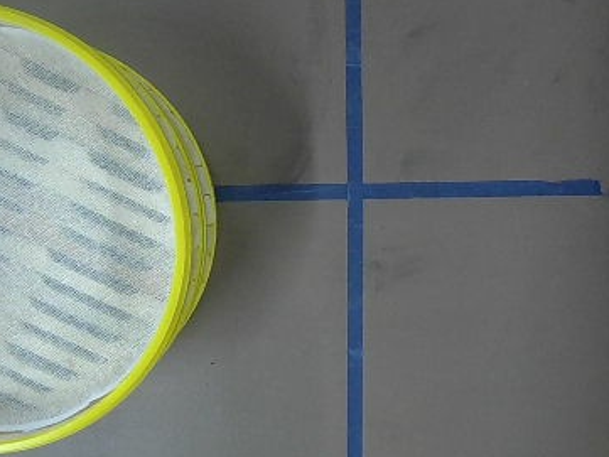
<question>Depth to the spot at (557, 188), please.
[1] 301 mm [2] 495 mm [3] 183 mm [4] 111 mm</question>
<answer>2</answer>
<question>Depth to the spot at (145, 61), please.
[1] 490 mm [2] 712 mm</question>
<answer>1</answer>
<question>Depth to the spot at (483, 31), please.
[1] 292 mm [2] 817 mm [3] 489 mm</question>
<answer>3</answer>
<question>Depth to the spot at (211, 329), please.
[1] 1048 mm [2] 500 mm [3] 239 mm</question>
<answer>2</answer>
